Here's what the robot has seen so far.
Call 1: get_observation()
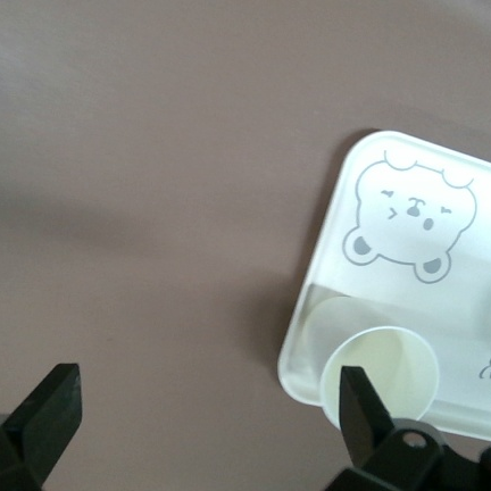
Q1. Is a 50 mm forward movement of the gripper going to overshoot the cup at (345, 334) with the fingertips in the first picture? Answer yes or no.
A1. No.

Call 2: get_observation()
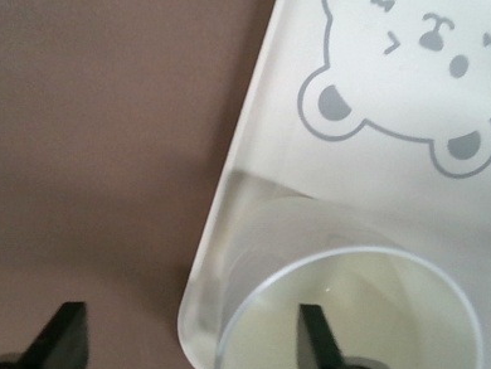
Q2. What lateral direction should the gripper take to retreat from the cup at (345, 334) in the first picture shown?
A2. left

